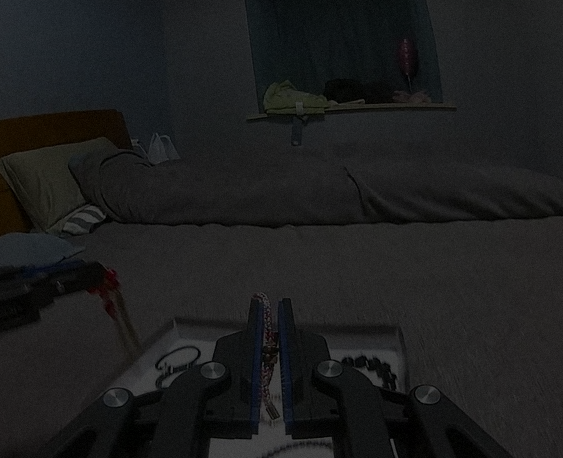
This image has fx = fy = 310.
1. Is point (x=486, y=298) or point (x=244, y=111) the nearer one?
Point (x=486, y=298).
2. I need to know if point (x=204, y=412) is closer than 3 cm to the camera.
No.
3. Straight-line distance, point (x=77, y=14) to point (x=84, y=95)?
60 cm.
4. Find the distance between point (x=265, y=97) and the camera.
225 cm.
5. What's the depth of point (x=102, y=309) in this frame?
47 cm.
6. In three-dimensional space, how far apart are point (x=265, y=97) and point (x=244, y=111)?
20 cm.
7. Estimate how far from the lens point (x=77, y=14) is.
128 cm.
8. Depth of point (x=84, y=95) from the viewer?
145 cm.
